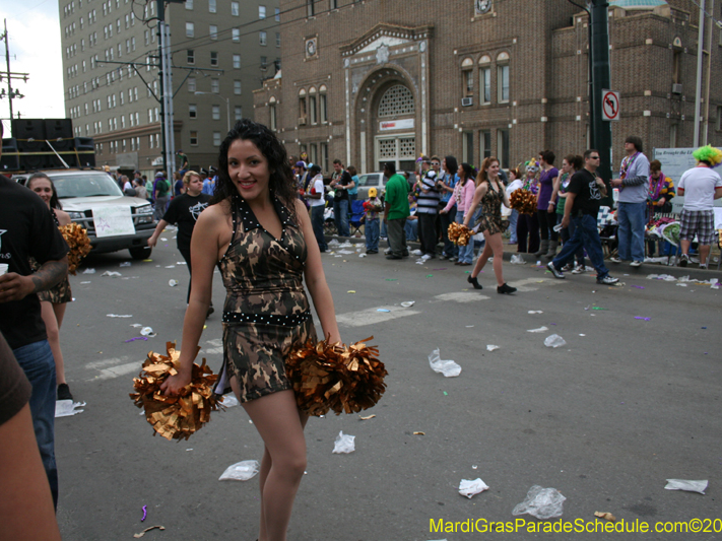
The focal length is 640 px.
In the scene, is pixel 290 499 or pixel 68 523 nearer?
pixel 290 499

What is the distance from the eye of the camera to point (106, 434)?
179 inches

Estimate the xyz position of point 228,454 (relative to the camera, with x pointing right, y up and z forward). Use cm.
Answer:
(-87, -121, 418)

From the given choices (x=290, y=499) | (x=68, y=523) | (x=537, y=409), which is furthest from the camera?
(x=537, y=409)

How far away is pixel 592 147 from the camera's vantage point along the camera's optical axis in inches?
509

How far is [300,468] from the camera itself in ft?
8.47

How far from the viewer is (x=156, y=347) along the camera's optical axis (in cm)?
672

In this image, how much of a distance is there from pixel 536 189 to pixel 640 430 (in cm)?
1047

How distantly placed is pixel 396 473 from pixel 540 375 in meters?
2.30

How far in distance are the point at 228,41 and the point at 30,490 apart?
77345 millimetres

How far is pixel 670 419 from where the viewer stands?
4.62 metres

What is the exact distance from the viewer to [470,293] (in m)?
9.53

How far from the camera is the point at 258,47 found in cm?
7480

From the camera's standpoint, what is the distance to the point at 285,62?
45138 millimetres

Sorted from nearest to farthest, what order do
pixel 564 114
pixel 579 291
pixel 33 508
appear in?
pixel 33 508 → pixel 579 291 → pixel 564 114

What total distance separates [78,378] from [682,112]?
106 ft

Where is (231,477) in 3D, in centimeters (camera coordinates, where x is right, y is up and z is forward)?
(-79, -125, 384)

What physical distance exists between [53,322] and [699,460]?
14.4 ft

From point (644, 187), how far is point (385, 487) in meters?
9.31

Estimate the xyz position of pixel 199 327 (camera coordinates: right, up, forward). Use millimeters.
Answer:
(-701, -247, 2752)

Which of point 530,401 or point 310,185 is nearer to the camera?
point 530,401

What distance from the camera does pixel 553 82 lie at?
31.5m

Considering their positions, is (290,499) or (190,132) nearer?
(290,499)
